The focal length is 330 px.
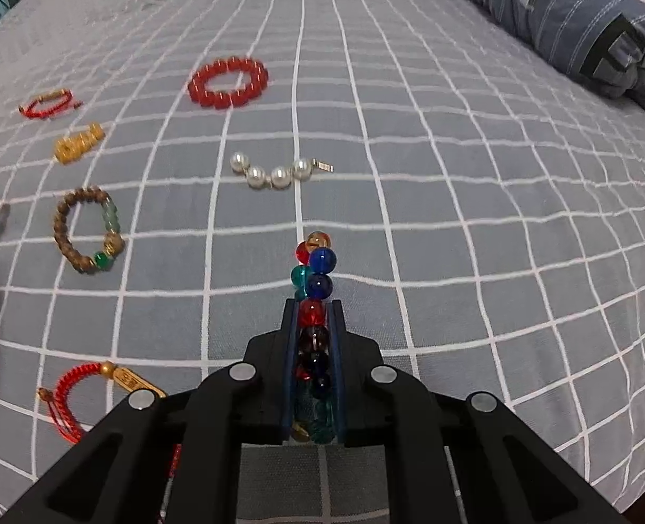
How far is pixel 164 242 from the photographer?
0.535 ft

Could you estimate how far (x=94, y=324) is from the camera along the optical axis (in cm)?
13.6

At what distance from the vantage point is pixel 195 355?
0.138 meters

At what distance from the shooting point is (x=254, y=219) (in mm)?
175

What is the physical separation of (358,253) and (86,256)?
151 millimetres

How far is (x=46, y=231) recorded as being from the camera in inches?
6.16

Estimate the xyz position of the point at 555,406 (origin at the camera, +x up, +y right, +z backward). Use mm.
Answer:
(-81, 124, -129)

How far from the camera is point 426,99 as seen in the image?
0.787 ft

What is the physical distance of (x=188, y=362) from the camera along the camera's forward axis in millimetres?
136

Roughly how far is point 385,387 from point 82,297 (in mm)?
162

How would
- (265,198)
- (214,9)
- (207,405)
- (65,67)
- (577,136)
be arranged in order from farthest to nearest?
(214,9) > (65,67) > (577,136) > (265,198) > (207,405)

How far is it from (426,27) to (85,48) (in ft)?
1.638

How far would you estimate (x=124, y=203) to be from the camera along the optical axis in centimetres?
17.1

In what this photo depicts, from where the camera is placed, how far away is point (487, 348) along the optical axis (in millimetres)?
147

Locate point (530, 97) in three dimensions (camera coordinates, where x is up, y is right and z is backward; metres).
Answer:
(0.166, 0.221, -0.257)

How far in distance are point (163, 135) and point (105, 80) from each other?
15.2 cm

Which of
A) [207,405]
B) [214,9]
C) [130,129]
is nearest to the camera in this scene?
[207,405]

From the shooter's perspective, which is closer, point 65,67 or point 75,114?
point 75,114

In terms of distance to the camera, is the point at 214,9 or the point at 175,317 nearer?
the point at 175,317

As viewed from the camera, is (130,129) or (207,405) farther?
(130,129)

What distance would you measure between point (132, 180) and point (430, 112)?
22.8 cm

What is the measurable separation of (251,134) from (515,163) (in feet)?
0.653

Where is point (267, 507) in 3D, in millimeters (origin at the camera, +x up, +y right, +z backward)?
(-104, -22, -106)
